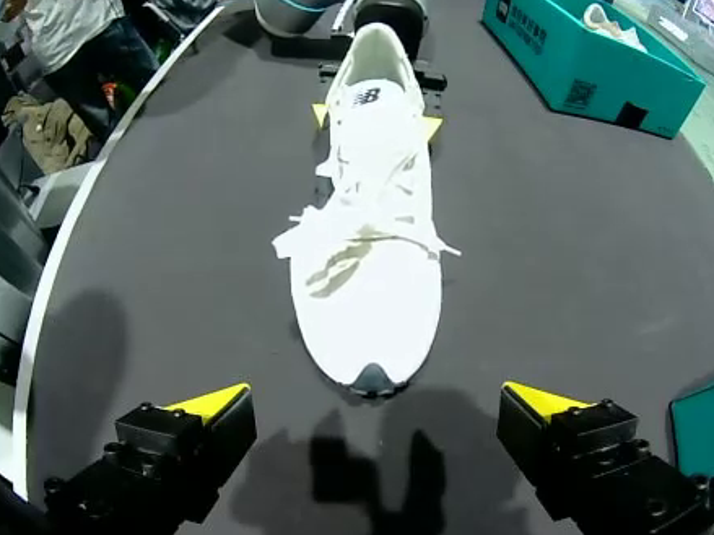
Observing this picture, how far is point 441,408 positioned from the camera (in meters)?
0.217

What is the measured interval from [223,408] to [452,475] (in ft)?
0.566

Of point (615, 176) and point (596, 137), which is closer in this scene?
point (615, 176)

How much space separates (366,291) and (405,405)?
89 millimetres

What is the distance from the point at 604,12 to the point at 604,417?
2.870ft

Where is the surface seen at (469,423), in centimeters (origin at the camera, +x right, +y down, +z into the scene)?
(7.6, 10.7, 21.0)

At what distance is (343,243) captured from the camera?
0.636 feet

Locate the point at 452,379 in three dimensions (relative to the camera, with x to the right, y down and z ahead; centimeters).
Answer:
(6.7, 7.9, 22.7)

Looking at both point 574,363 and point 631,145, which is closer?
point 574,363

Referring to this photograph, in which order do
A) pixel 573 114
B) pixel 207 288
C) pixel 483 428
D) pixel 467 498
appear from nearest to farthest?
pixel 467 498
pixel 483 428
pixel 207 288
pixel 573 114

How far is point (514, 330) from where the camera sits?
0.242 metres

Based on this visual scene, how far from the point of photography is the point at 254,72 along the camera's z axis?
448 mm

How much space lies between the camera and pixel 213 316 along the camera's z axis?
0.256 meters

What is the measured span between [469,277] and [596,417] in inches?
8.11

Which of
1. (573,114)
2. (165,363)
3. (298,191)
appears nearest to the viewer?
(165,363)

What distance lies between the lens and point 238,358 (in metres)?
0.239

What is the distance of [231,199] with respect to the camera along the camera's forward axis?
31.6 centimetres

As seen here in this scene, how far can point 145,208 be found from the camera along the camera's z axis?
12.50 inches

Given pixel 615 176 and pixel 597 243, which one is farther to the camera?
pixel 615 176

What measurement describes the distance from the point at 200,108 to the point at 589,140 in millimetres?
532

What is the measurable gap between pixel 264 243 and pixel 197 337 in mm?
97

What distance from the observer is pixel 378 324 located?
0.616 ft

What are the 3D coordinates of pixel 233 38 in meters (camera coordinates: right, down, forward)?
(-0.251, -0.450, 0.540)
